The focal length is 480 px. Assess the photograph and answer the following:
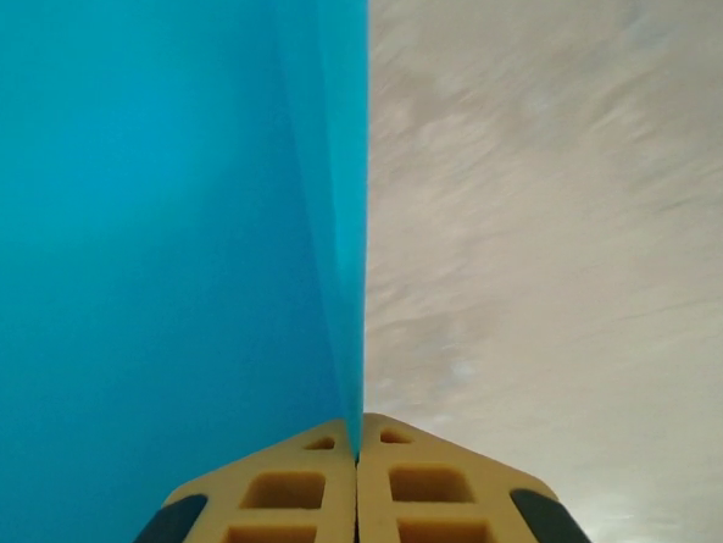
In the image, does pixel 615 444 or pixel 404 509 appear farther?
pixel 615 444

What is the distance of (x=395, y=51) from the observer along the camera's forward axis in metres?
0.250

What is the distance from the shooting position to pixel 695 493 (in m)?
0.228

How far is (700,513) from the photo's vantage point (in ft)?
0.746

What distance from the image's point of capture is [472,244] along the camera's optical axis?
239 millimetres

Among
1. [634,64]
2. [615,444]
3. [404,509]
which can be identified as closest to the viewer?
[404,509]

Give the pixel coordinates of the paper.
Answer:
(149, 217)

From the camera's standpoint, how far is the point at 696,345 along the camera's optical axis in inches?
9.30

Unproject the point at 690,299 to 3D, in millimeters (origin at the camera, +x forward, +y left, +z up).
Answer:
(239, -164, -14)

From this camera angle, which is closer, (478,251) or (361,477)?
(361,477)

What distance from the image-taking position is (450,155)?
0.244 m

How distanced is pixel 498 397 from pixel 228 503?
0.625 feet

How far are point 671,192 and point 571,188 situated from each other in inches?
2.05

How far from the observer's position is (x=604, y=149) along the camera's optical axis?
0.246 meters

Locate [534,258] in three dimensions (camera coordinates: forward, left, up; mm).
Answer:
(239, -86, 7)

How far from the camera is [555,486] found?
22.7 cm

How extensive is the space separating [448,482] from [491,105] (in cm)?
21.9

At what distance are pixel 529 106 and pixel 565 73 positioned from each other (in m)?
0.027
